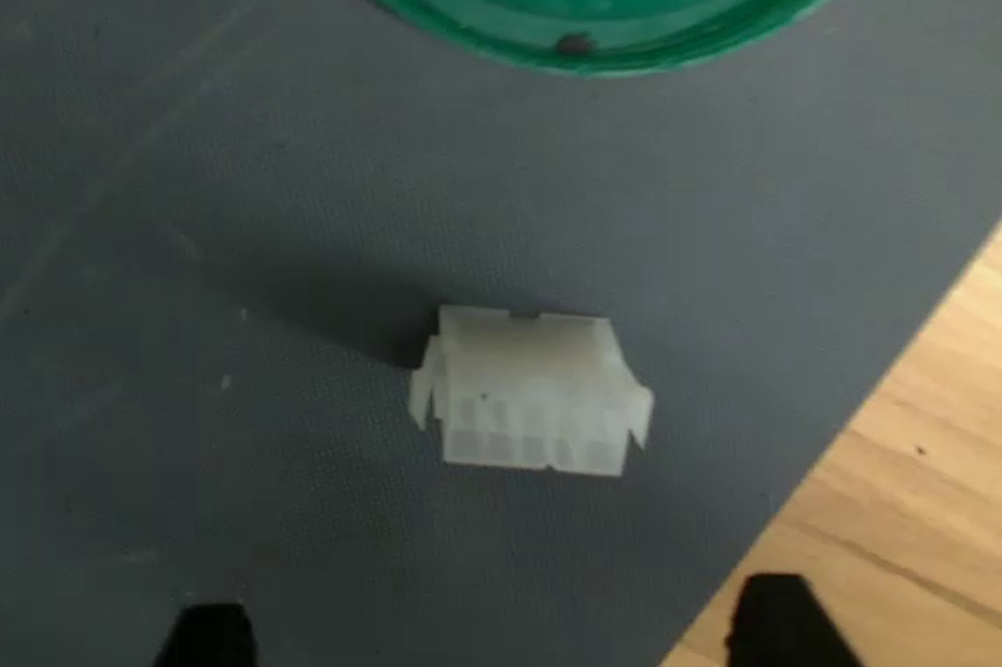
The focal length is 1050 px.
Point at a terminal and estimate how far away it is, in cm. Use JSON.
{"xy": [528, 393], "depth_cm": 12.7}
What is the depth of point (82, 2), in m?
0.131
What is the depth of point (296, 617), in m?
0.164
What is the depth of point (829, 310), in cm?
15.0
